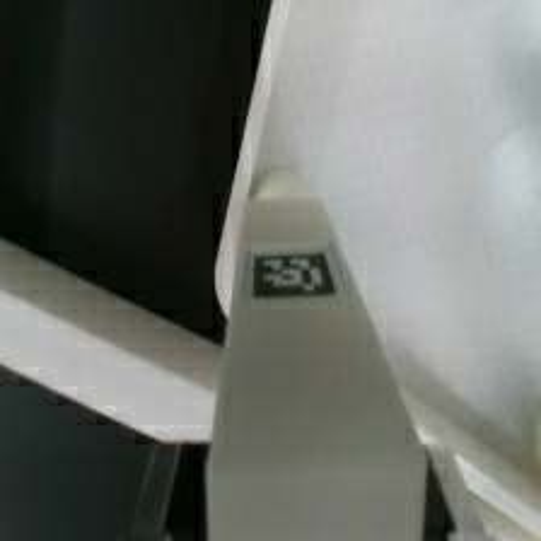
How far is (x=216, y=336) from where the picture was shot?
0.667ft

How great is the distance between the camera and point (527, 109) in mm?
182

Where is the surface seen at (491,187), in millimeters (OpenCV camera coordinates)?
(107, -22, 188)

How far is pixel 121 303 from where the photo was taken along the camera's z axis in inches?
7.82

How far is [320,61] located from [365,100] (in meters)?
0.02

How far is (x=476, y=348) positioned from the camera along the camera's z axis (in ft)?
0.66

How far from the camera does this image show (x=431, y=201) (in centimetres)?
19.0

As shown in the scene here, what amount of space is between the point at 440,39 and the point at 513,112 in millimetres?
41

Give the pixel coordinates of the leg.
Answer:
[303, 363]

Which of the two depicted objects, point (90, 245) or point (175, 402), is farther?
point (90, 245)

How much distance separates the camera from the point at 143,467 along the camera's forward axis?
21.5 cm

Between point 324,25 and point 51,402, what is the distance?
7.20 inches

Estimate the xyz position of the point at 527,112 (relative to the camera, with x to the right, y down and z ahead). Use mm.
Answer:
(121, -41, 183)

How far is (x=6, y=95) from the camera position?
185 mm

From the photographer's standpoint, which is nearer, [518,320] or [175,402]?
[175,402]

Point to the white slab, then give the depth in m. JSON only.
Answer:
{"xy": [435, 218], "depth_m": 0.191}

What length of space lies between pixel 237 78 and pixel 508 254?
144 mm

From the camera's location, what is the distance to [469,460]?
19.3 cm
